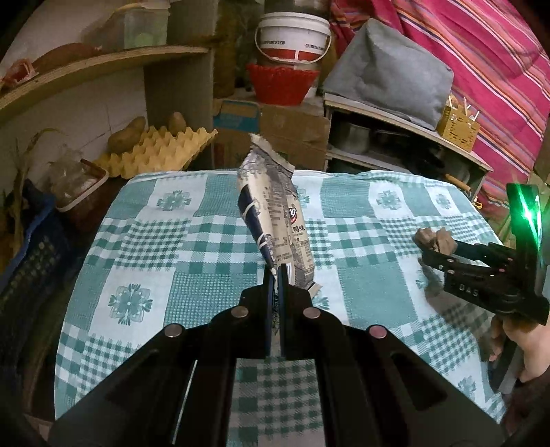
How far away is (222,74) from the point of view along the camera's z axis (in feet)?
1.94

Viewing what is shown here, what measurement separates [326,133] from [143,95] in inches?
24.42

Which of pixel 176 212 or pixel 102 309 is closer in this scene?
pixel 102 309

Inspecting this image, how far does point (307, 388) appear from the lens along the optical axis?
11.8 centimetres

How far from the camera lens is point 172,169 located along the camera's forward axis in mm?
412

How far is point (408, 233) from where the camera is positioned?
0.833ft

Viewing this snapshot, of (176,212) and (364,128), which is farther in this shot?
(364,128)

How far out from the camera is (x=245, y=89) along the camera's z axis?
0.77 meters

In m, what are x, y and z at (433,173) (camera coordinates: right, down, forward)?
(0.632, -0.180, 0.661)

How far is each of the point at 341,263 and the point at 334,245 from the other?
0.03 metres

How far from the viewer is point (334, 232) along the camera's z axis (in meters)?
0.24

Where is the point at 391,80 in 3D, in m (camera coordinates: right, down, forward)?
(0.420, -0.501, 0.562)

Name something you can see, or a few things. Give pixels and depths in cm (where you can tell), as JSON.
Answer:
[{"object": "striped pink cloth", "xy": [481, 69]}, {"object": "grey printed snack wrapper", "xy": [275, 206], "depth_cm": 12.9}, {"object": "yellow egg tray", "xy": [158, 151], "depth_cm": 46.6}, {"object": "cardboard box", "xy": [275, 131], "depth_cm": 57.9}, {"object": "red basket", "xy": [280, 84], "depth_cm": 54.9}, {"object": "white bucket", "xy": [292, 38], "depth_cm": 57.6}]

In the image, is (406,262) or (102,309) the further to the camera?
(406,262)

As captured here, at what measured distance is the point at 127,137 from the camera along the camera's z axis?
17.20 inches

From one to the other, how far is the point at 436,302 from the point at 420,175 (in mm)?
730

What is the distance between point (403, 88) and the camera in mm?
555

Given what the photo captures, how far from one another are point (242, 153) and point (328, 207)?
454 mm
